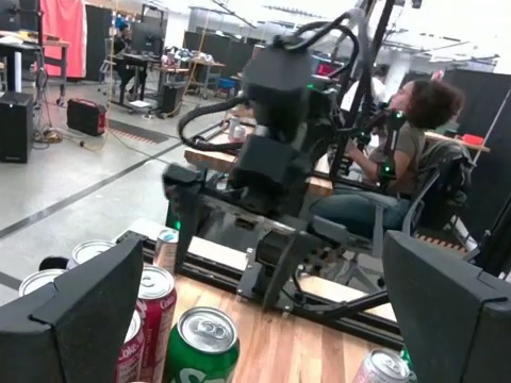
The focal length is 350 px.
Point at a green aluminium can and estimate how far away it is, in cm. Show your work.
Location: (202, 355)
Opposite edges: (168, 345), (238, 345)
Size in pixels = 238 − 168 = 70 px
Physical size ≈ 6.3 cm
Depth = focal length × physical size / size in pixels = 350 × 6.3 / 70 = 31.5 cm
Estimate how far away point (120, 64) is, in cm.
545.0
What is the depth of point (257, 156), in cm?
29.5
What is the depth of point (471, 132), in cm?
358.3
